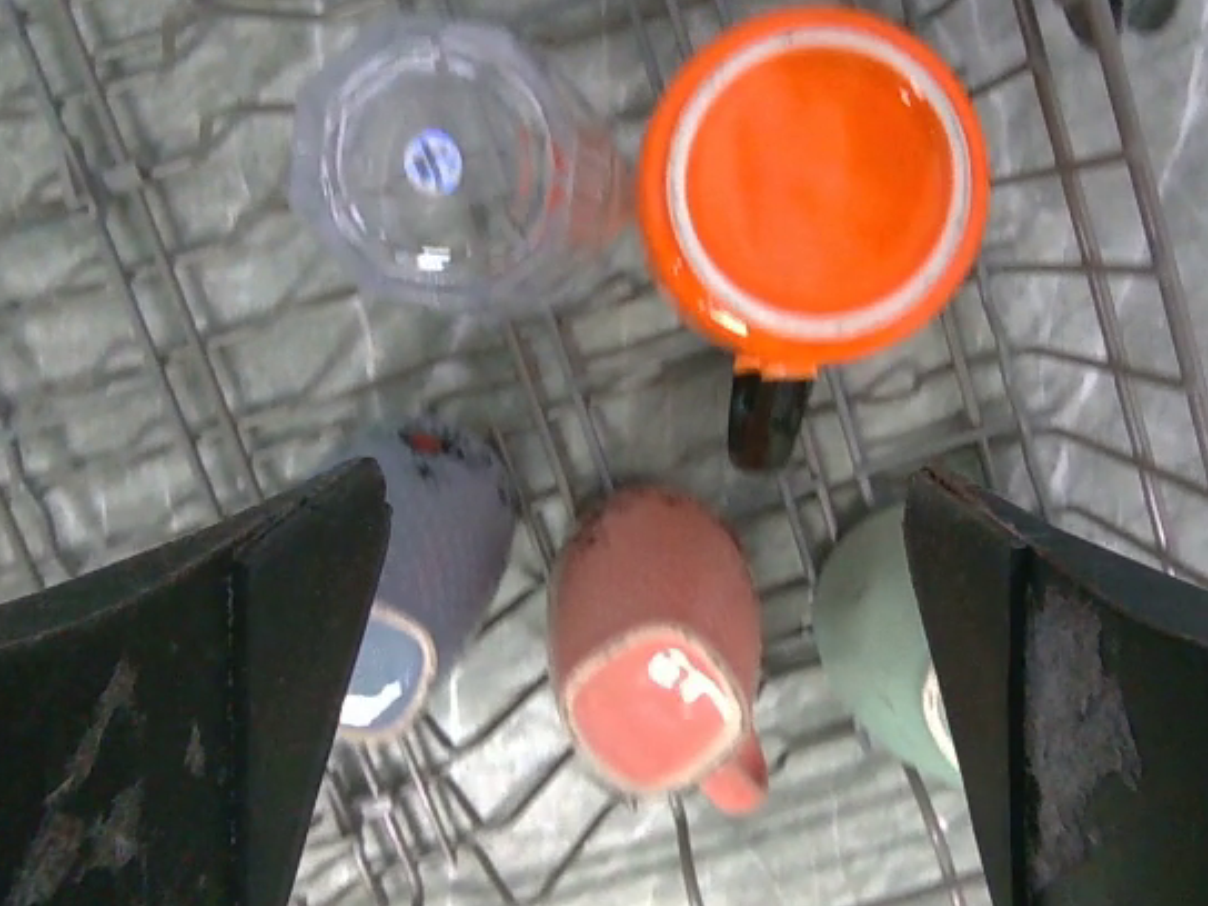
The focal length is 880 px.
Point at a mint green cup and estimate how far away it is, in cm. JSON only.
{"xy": [871, 642], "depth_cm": 26.2}
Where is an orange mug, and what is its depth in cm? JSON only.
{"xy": [811, 176], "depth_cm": 19.6}
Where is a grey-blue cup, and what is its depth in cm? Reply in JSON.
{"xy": [447, 482], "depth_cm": 25.5}
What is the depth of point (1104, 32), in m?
0.203
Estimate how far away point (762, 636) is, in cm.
31.4
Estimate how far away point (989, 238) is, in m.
0.295
